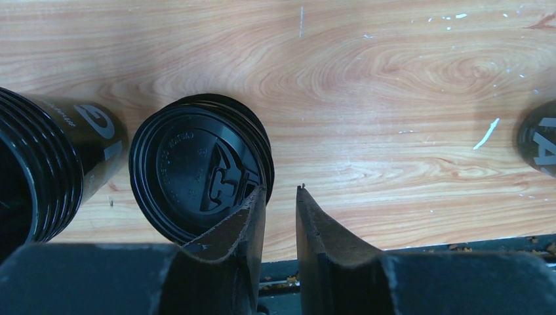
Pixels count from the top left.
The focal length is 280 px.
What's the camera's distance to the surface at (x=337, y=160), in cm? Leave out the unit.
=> 25.3
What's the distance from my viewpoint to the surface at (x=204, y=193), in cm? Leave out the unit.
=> 17.4
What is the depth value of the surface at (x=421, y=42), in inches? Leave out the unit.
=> 9.2
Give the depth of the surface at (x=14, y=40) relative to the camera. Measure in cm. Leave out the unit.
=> 21.0
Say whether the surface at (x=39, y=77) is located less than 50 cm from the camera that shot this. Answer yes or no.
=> yes
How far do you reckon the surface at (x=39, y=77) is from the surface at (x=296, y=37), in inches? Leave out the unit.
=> 8.0
